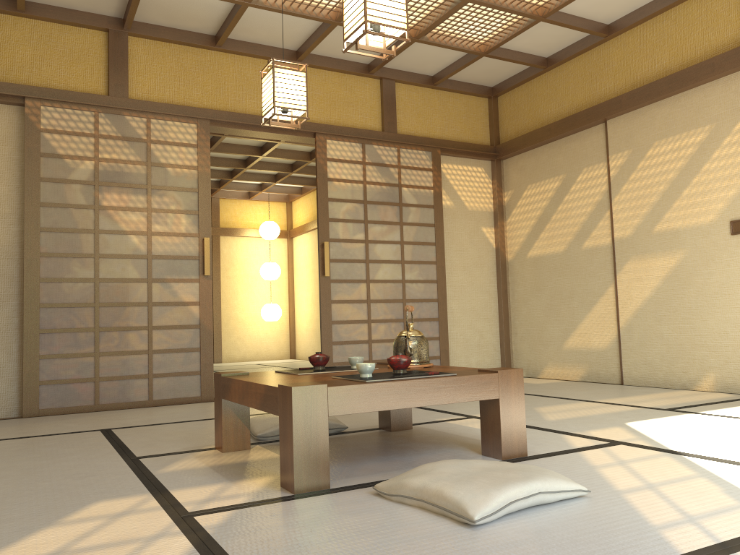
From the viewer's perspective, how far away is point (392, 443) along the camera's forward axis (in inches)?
116

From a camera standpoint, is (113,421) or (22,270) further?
(22,270)

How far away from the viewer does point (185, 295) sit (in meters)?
5.00

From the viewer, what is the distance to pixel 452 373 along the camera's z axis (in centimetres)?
249

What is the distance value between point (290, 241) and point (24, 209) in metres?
7.38

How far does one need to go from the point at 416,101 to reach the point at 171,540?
5316 millimetres

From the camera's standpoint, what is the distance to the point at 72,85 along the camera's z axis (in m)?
4.83

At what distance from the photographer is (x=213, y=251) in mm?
11156

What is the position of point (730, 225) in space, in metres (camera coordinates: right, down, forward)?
(2.53, -0.36, 4.50)

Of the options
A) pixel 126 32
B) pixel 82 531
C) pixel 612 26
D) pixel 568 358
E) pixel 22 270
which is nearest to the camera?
pixel 82 531

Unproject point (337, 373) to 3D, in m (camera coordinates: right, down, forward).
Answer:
(-0.15, 0.42, 2.83)

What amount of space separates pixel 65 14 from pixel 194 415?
314cm

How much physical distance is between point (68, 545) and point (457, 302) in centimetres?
498

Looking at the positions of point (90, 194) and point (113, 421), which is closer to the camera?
point (113, 421)

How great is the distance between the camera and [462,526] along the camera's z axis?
171 centimetres

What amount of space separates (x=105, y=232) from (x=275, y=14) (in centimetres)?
212

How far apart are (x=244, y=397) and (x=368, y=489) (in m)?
0.70

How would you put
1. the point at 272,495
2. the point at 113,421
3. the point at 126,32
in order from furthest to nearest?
1. the point at 126,32
2. the point at 113,421
3. the point at 272,495

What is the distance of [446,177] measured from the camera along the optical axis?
21.0 feet

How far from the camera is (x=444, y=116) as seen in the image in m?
6.46

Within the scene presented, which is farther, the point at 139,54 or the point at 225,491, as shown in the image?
the point at 139,54

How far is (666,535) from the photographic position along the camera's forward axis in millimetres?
1583

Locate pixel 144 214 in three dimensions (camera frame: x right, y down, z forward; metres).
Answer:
(-1.73, -0.48, 4.90)
